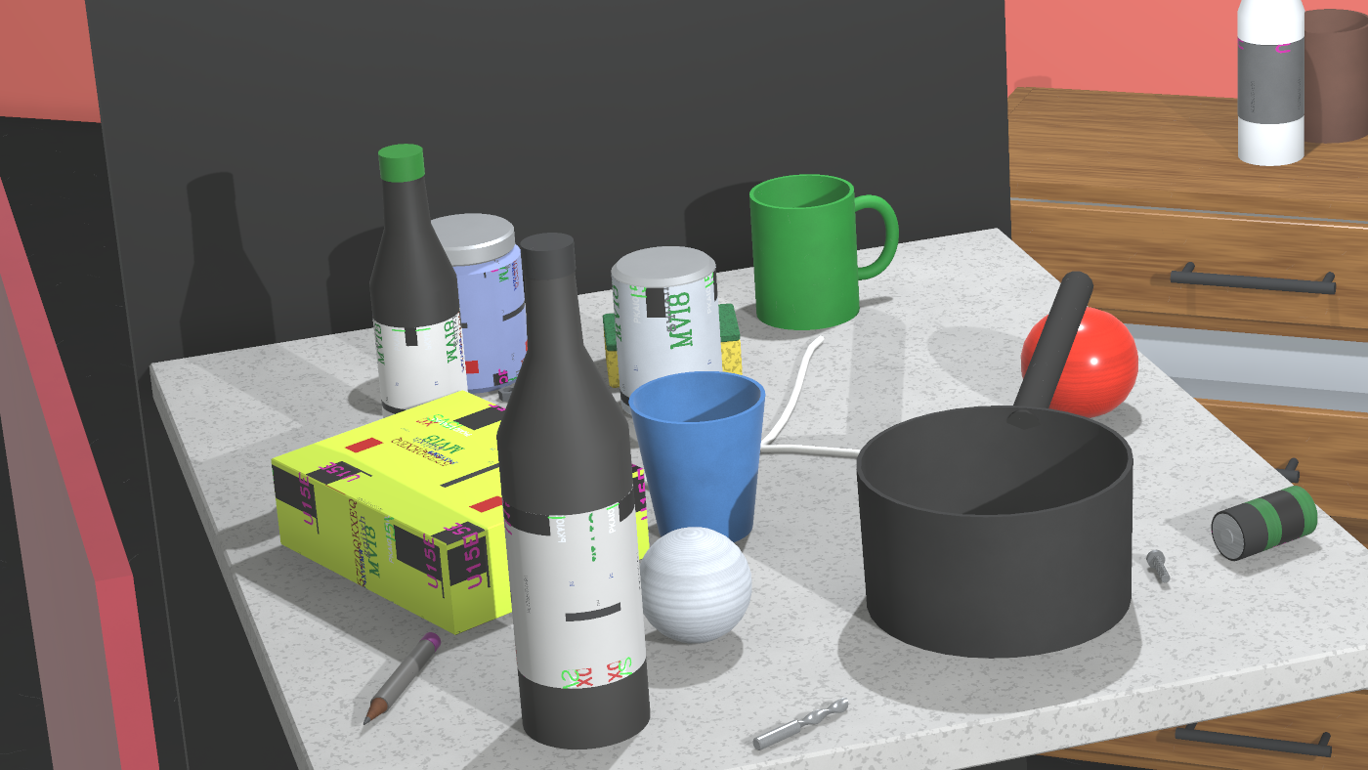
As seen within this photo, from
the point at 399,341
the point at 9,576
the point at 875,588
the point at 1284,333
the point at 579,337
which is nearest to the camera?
the point at 579,337

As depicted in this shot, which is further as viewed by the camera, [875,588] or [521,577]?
[875,588]

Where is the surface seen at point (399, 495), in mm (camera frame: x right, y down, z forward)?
(-182, 71, 2219)

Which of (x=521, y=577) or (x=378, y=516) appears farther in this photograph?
(x=378, y=516)

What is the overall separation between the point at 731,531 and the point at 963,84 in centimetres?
61.0

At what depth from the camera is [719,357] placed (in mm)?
2468

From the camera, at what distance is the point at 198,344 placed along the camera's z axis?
2639 millimetres

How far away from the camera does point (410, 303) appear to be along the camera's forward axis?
234.2 cm

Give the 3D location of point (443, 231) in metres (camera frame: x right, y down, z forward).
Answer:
(-0.175, -0.112, 2.527)

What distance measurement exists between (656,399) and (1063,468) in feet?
0.907

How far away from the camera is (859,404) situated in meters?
2.474

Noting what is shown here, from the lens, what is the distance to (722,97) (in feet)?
8.816

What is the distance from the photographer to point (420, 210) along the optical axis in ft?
7.669

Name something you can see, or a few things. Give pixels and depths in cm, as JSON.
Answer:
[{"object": "box", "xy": [412, 509], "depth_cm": 219.7}, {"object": "bolt", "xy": [1158, 564], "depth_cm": 218.2}]

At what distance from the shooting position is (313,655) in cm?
215.7

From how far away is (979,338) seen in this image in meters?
2.575

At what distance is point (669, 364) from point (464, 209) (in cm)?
29.7

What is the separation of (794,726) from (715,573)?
127 millimetres
